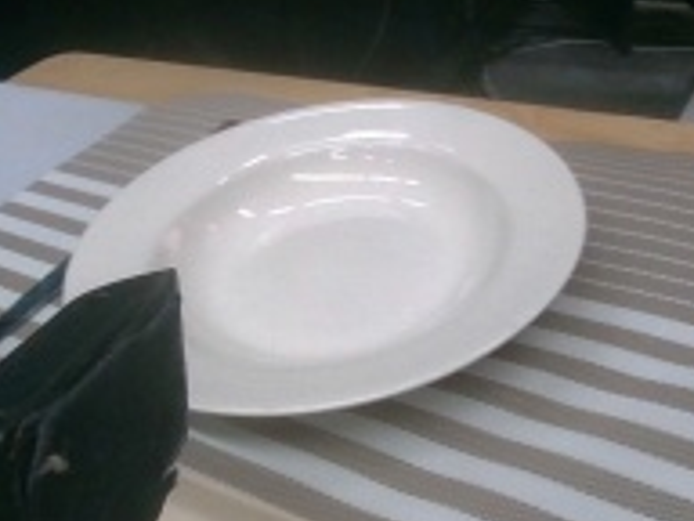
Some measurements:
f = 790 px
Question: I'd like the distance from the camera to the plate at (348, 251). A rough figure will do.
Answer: 14 in

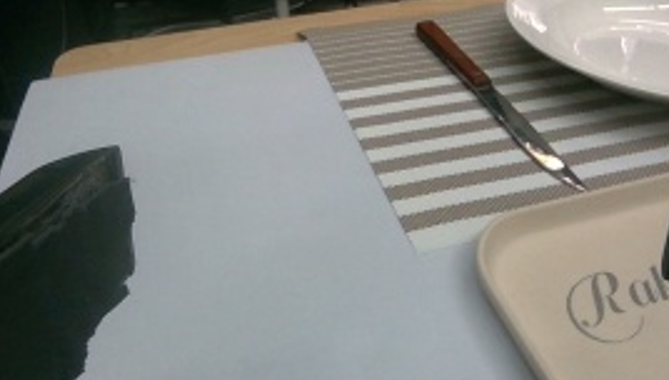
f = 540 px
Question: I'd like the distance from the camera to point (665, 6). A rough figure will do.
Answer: 16 in

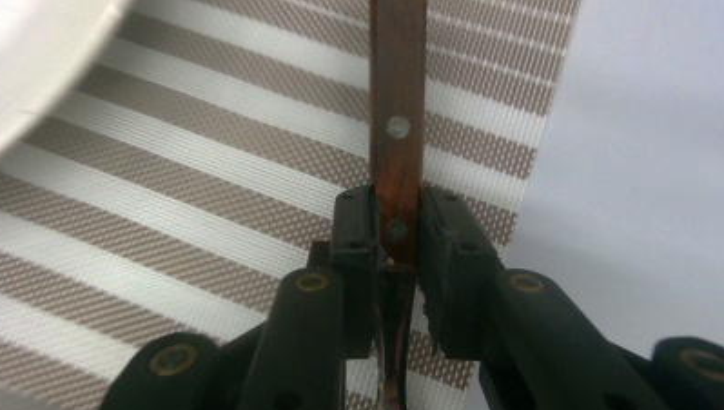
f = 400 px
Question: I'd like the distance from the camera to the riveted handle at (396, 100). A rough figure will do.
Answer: 3 in

